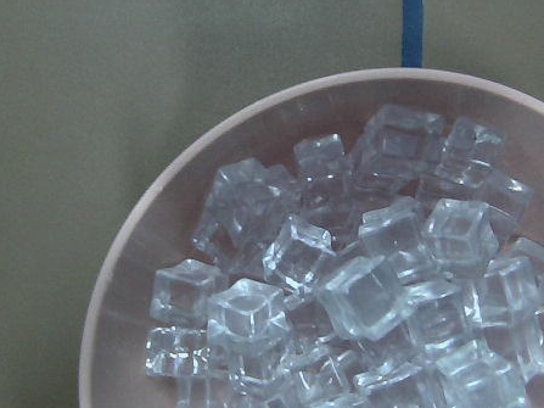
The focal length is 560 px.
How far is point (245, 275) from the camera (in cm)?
22.7
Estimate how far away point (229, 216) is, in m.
0.21
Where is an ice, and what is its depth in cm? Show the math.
Location: (185, 284)
Edges: (181, 326), (194, 260)
Size in pixels = √((194 − 181)² + (326 − 260)²) = 67 px
Real size ≈ 2.6 cm
Distance = focal length × real size / size in pixels = 560 × 2.6 / 67 = 21.7 cm
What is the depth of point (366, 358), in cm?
22.1
